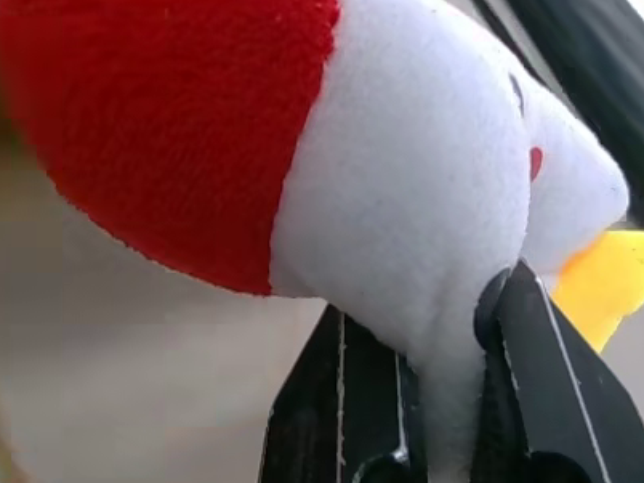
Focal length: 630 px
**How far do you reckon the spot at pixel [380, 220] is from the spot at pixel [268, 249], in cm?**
1.3

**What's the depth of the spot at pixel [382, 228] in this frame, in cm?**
6.5

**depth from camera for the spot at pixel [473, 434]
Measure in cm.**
7.1

